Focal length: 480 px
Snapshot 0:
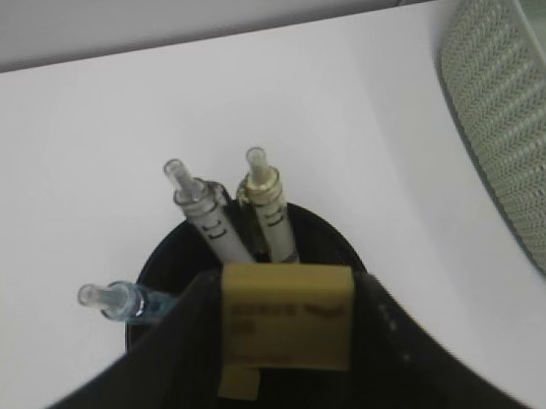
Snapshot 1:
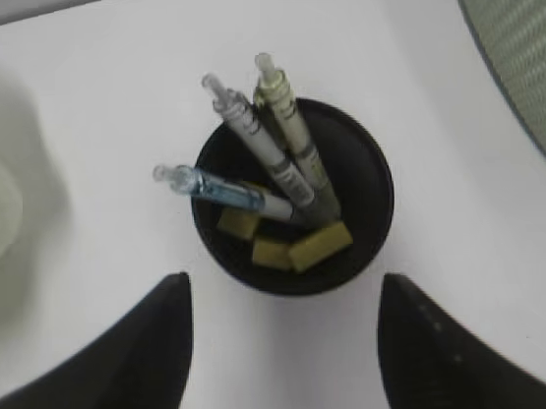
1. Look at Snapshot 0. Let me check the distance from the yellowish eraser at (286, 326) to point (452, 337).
roughly 0.195 meters
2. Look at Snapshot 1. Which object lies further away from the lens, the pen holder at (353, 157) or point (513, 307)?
point (513, 307)
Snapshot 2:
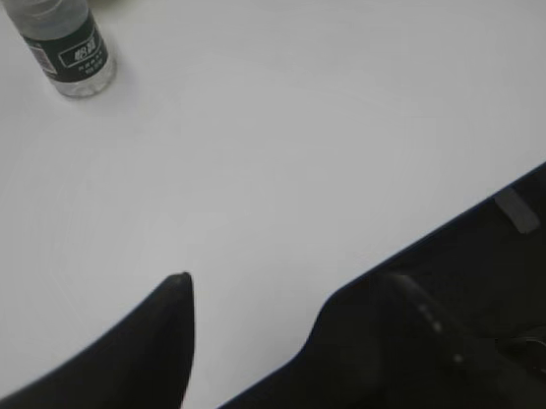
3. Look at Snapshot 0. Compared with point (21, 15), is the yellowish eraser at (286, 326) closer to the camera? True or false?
true
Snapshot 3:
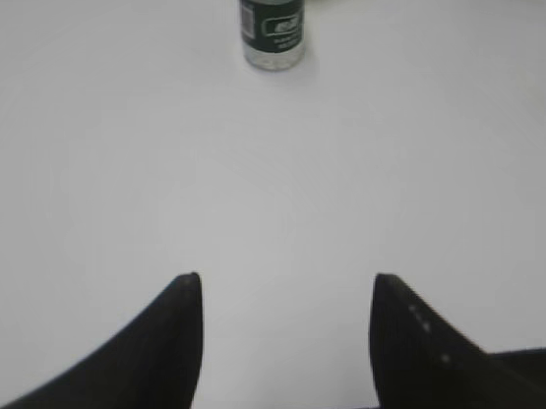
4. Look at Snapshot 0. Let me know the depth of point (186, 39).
roughly 0.298 meters
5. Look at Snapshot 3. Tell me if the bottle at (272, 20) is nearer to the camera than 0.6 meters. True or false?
true
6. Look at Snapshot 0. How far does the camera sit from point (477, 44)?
roughly 0.259 meters
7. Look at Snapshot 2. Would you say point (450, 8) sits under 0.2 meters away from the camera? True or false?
false
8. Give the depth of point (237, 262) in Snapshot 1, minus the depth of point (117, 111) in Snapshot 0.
-0.056 meters
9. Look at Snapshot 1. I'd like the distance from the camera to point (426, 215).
roughly 0.302 meters
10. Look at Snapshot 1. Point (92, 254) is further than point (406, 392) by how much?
roughly 0.185 meters
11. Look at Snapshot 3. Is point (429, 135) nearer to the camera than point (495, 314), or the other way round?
point (495, 314)
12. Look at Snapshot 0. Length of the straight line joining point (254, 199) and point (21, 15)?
roughly 0.178 meters
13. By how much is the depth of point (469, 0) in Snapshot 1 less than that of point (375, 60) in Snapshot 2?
0.155 meters
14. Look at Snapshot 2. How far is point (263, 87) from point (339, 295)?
roughly 0.203 meters
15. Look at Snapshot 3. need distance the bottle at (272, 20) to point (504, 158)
roughly 0.225 meters
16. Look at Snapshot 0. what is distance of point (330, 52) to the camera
roughly 0.308 meters
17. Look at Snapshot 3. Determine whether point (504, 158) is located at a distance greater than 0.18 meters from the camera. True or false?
true
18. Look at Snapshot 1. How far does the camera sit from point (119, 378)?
roughly 0.076 meters
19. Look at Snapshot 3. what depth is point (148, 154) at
roughly 0.403 meters
